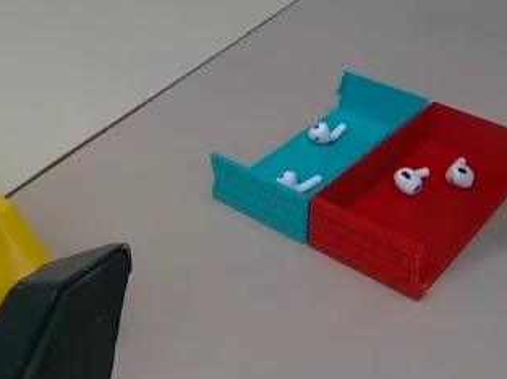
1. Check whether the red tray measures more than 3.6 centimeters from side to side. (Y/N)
Y
